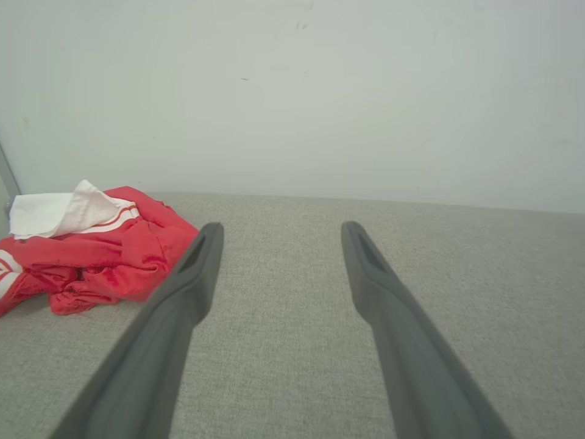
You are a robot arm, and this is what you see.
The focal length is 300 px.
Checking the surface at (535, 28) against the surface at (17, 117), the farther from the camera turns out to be the surface at (17, 117).
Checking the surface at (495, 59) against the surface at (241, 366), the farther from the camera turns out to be the surface at (495, 59).
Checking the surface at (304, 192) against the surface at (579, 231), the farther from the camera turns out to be the surface at (304, 192).
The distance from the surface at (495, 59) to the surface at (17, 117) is one thousand sixteen millimetres.
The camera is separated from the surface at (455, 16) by four hundred ninety-six millimetres.
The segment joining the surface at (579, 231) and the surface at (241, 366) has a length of four hundred seventy-six millimetres.
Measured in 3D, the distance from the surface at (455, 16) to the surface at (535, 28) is one hundred forty-five millimetres.
